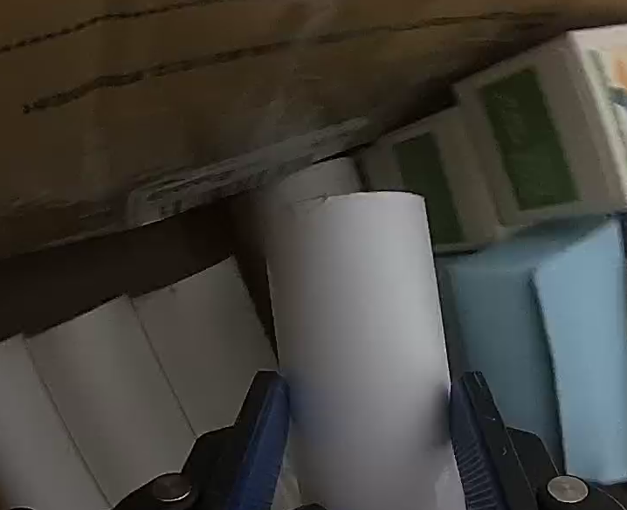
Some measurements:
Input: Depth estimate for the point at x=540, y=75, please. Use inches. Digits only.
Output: 5.0
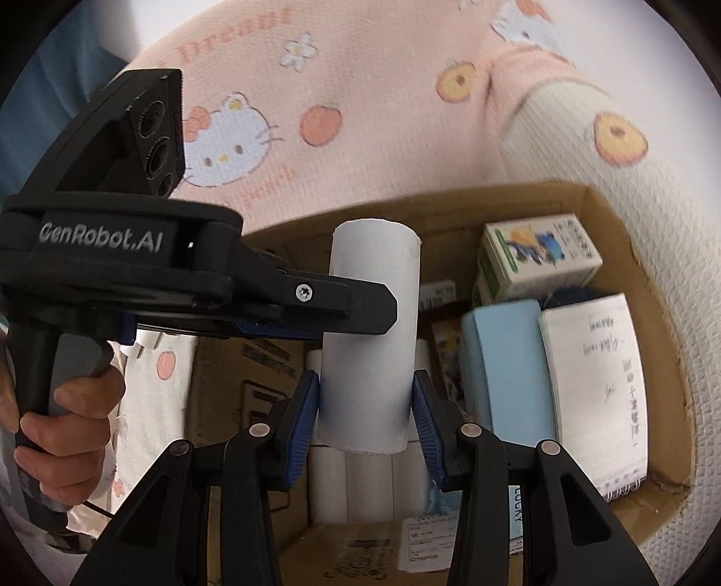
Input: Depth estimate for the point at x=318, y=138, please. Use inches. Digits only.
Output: 14.0
